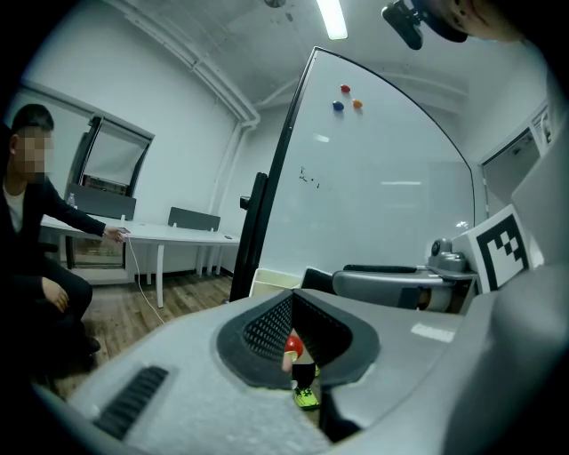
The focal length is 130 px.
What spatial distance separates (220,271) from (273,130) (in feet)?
9.181

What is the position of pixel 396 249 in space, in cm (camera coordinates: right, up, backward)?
(26.3, -5.6, -27.2)

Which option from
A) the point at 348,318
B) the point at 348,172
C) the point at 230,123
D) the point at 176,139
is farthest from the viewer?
the point at 230,123

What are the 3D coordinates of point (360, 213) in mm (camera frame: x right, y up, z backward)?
(151, 26, -257)

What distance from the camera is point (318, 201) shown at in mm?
247

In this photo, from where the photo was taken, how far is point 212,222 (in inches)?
79.54

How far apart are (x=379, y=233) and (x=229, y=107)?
8.465 feet

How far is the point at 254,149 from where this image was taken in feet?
7.129

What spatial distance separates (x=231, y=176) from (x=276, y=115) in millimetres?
1448

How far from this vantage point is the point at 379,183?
0.263m

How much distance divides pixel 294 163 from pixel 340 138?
4.97 inches

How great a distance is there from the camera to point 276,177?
0.236 m

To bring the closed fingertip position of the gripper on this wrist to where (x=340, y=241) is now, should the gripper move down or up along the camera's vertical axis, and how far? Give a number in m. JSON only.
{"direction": "up", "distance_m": 0.024}

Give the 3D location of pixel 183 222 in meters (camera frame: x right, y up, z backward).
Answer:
(-1.407, 0.048, -1.558)

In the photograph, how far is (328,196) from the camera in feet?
0.817

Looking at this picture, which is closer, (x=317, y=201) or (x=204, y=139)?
(x=317, y=201)

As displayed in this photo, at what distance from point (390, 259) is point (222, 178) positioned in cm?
243.9

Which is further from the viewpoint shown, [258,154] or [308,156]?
[258,154]

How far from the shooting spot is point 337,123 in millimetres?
252

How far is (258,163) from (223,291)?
210.5 centimetres

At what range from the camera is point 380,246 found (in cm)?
26.5

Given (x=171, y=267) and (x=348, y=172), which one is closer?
(x=348, y=172)

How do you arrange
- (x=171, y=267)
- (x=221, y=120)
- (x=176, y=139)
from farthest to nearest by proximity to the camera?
(x=221, y=120), (x=171, y=267), (x=176, y=139)

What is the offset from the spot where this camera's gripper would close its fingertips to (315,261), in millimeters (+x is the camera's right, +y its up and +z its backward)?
(44, -14, -136)

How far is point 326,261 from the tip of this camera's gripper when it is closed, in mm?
155

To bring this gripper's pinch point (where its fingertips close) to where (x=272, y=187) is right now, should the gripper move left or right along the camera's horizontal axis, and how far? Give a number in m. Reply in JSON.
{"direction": "left", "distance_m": 0.035}

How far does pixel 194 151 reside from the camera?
5.024ft
